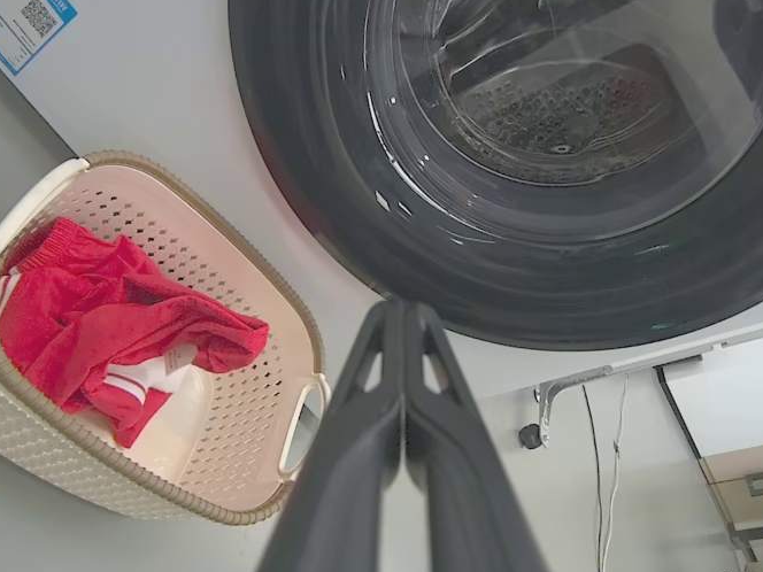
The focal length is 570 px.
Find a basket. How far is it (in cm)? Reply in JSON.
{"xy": [205, 468], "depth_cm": 51.4}
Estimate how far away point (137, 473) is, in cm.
35.0
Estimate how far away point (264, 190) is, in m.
0.52
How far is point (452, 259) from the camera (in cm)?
47.9
